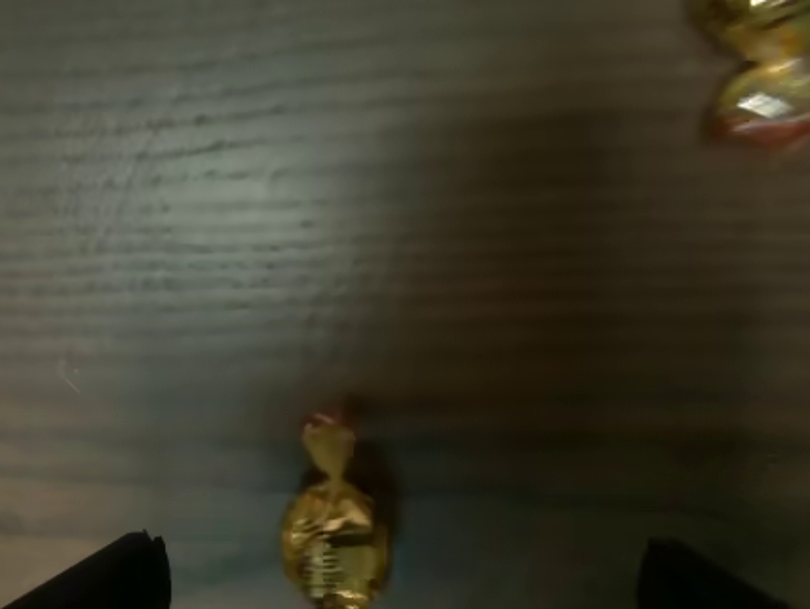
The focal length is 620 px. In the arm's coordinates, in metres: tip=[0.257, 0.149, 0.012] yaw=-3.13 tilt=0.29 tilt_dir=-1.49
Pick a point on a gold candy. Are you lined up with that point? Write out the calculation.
Gold candy: pixel (333, 549)
Spot straight below the gripper: (417, 471)
Error right in the image ≈ -0.015 m
Error up in the image ≈ -0.010 m
Image right, in the arm's axes = (cos(yaw), sin(yaw)) = (cos(-3.13), sin(-3.13)) = (-1.000, -0.012)
Image up, in the arm's axes = (-sin(yaw), cos(yaw)) = (0.012, -1.000)
Move = error right × image right + error up × image up = -0.015 × (-1.000, -0.012) + (-0.010) × (0.012, -1.000) = (0.015, 0.010) m
Goal = tip + move = (0.257, 0.149) + (0.015, 0.010) = (0.272, 0.159) m
Length of the move = √(0.015² + 0.010²) = 0.018 m
Lined up (within 0.02 m)? 0.018 < 0.02, so yes
